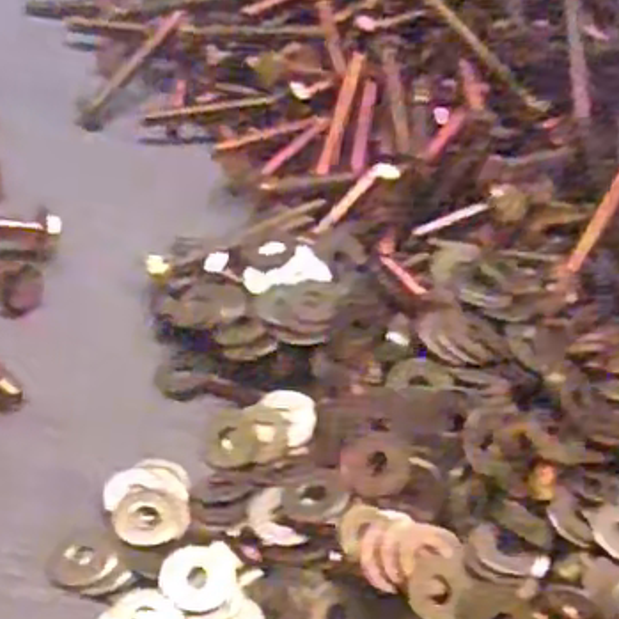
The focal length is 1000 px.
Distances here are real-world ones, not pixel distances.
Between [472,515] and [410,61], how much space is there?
201mm

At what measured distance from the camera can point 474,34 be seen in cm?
41.4

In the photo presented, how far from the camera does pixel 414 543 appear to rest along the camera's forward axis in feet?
0.980

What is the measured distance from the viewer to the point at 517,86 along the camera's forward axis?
408mm

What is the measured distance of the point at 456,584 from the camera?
29.7cm

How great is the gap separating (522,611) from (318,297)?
12.6 cm

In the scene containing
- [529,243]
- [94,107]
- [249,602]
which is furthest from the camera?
[94,107]

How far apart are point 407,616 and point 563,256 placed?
0.147 metres

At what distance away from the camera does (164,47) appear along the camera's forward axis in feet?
1.523

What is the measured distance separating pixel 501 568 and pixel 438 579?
0.022 m

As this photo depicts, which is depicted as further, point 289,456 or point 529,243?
point 529,243

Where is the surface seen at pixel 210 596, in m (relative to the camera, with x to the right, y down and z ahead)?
(-0.030, 0.087, 0.295)

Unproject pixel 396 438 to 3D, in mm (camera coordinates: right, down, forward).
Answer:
(27, 40, 312)

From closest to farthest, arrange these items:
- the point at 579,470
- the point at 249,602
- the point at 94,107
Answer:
the point at 249,602
the point at 579,470
the point at 94,107

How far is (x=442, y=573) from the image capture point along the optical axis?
297 mm

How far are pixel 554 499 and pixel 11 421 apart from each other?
0.594 feet

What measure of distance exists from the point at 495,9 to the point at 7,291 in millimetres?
215

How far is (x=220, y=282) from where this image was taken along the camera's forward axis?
0.375 metres

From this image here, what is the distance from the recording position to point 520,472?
1.045ft

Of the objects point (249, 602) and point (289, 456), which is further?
point (289, 456)

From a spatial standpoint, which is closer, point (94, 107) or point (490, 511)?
point (490, 511)

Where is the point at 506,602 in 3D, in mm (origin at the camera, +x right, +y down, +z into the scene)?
(59, 88, 299)

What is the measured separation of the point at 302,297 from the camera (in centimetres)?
35.7
